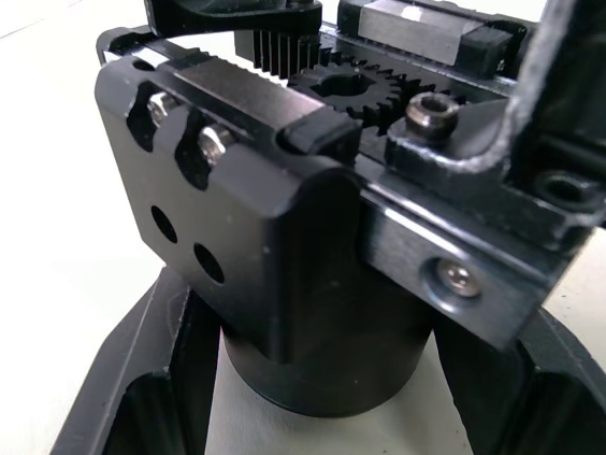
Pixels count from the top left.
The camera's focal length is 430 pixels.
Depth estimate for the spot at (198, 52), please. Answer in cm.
approx. 6.1 cm
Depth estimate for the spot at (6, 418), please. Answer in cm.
approx. 8.6 cm
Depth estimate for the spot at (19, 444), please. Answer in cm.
approx. 8.2 cm
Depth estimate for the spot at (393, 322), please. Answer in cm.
approx. 6.9 cm
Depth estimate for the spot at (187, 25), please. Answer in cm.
approx. 6.4 cm
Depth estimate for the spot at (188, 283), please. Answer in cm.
approx. 6.6 cm
